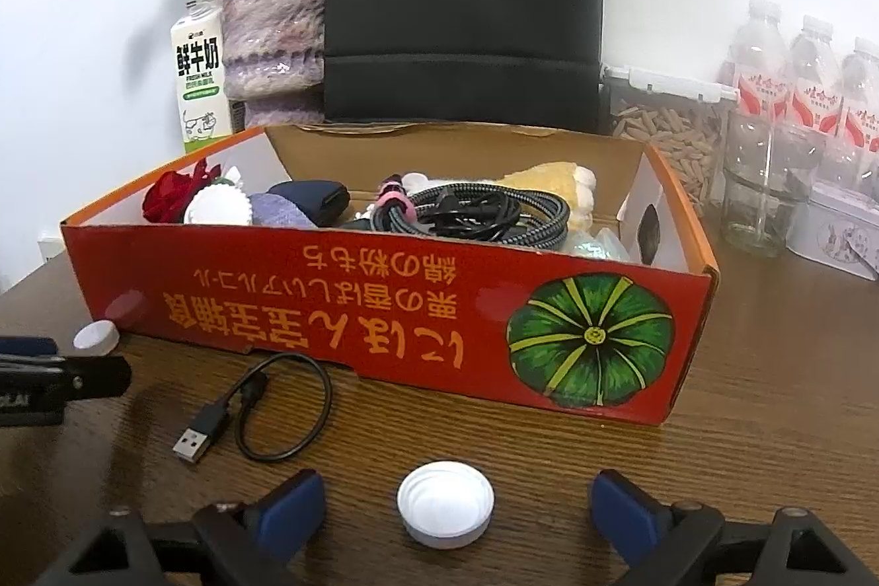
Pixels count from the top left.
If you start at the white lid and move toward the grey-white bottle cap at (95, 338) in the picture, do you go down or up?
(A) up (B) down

A

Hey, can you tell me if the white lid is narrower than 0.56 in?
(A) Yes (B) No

B

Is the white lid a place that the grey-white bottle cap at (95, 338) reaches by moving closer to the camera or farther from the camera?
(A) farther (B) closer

B

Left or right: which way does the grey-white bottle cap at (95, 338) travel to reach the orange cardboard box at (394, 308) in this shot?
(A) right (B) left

A

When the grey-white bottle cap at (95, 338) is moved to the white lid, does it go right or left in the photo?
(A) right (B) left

A

